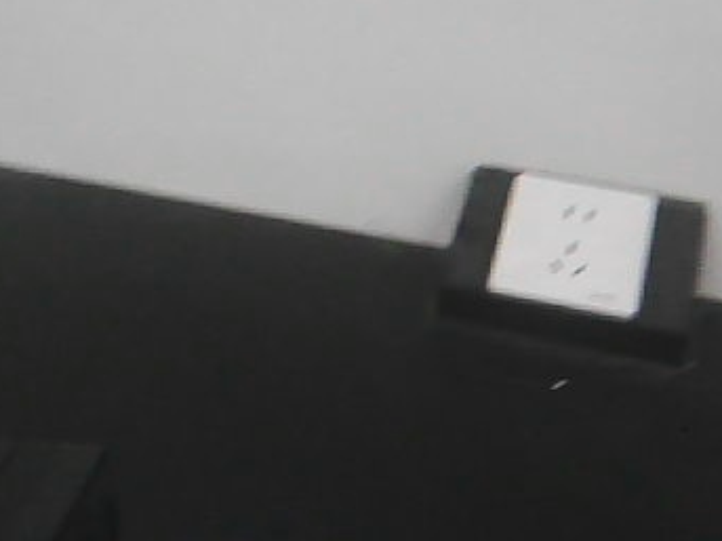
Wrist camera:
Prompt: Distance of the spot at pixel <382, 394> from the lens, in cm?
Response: approximately 56.2 centimeters

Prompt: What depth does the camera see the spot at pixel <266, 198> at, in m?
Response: approximately 0.743 meters

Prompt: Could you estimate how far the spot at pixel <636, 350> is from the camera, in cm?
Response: approximately 59.2 centimeters

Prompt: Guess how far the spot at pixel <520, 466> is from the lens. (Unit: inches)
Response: approximately 20.2 inches

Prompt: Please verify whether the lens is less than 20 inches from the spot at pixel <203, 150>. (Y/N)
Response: N

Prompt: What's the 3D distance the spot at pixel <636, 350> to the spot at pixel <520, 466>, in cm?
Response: approximately 12.3 centimeters

